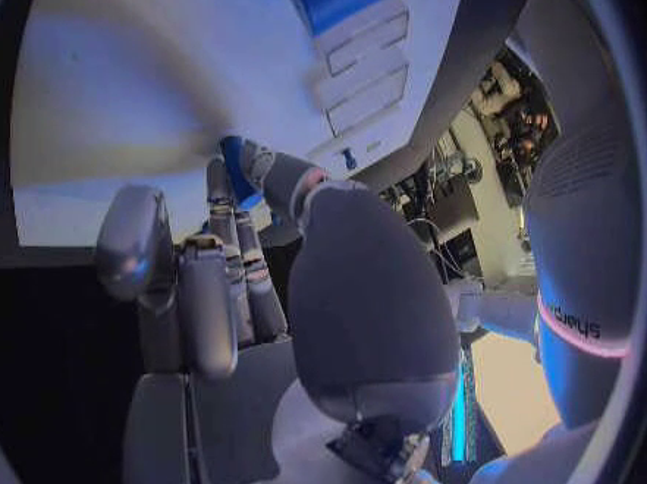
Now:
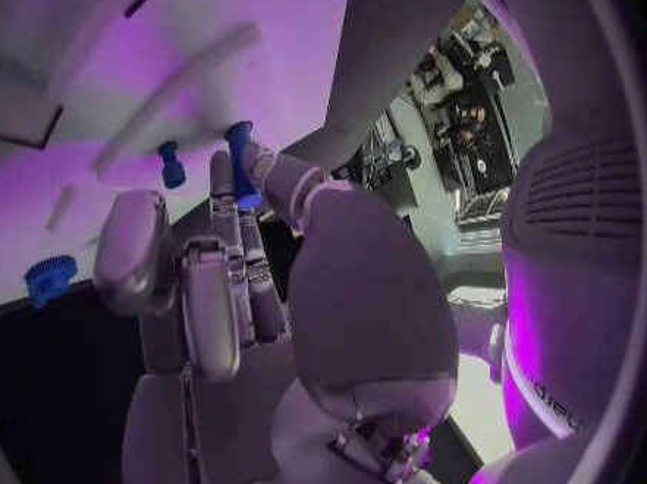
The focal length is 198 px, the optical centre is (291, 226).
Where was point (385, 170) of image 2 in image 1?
[446, 183]
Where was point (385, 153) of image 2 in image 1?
[446, 166]
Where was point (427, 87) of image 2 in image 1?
[486, 96]
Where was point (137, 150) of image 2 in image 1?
[335, 150]
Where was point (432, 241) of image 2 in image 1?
[493, 257]
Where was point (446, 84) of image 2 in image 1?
[504, 92]
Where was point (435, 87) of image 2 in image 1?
[493, 96]
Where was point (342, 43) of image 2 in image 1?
[424, 102]
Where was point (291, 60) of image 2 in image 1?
[402, 114]
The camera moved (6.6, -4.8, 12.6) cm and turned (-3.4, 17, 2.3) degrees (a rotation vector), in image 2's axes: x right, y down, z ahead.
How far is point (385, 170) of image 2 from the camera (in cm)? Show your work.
Same point in image 1: (446, 183)
Lens distortion: too large to triangulate
Depth ~ 141.0 cm
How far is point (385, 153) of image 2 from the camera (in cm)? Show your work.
Same point in image 1: (446, 166)
Lens distortion: too large to triangulate
Depth ~ 134.4 cm
